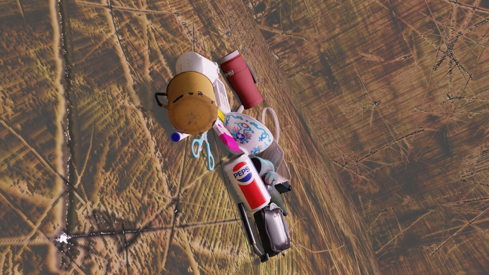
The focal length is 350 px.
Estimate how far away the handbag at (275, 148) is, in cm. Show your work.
Edges: (264, 107), (281, 183)
True size parallel to the image plane ~ 22.1 cm
Size in pixels = sqrt((281 - 264)**2 + (183 - 107)**2) = 78 px
Distance = focal length * true size / size in pixels = 350 * 22.1 / 78 = 99.2 cm
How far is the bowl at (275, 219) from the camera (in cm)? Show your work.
Edges: (272, 202), (289, 238)
True size parallel to the image plane ~ 10.5 cm
Size in pixels = sqrt((289 - 272)**2 + (238 - 202)**2) = 40 px
Distance = focal length * true size / size in pixels = 350 * 10.5 / 40 = 91.9 cm
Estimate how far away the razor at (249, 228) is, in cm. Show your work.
Edges: (237, 204), (265, 261)
True size parallel to the image plane ~ 14.6 cm
Size in pixels = sqrt((265 - 237)**2 + (261 - 204)**2) = 64 px
Distance = focal length * true size / size in pixels = 350 * 14.6 / 64 = 79.8 cm
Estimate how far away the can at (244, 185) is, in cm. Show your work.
Edges: (233, 157), (261, 208)
True size parallel to the image plane ~ 14.1 cm
Size in pixels = sqrt((261 - 233)**2 + (208 - 157)**2) = 58 px
Distance = focal length * true size / size in pixels = 350 * 14.1 / 58 = 85.1 cm
